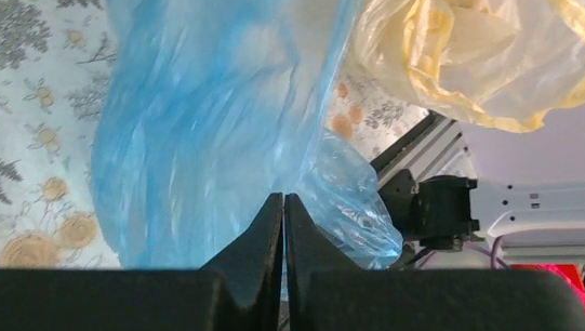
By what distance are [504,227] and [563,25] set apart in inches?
10.12

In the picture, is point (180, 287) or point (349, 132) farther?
point (349, 132)

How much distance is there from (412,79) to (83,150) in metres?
0.384

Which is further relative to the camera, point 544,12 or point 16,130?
point 544,12

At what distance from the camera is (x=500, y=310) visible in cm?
3.3

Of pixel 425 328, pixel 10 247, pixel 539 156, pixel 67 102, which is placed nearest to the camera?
pixel 425 328

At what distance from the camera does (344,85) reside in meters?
0.655

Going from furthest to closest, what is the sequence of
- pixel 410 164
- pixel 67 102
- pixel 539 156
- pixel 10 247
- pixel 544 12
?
1. pixel 539 156
2. pixel 410 164
3. pixel 544 12
4. pixel 67 102
5. pixel 10 247

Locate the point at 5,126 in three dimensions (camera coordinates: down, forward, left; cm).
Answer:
(-3.1, 35.8, 22.4)

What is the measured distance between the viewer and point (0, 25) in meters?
0.364

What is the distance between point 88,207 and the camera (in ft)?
1.288

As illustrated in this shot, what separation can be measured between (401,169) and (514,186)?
21.4cm

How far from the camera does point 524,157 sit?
82.3 centimetres

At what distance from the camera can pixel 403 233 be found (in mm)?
602

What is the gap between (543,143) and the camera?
79.1 centimetres

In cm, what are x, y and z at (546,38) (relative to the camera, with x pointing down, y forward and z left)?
(-15.8, 56.6, -31.6)

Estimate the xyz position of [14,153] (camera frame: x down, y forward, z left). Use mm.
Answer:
(-10, 360, 217)

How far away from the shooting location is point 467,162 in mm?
868

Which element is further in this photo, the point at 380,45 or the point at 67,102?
the point at 380,45

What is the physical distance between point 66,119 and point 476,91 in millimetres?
503

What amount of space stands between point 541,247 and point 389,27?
0.510m

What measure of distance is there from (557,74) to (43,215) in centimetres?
60.5

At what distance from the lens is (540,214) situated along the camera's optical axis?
0.497 meters
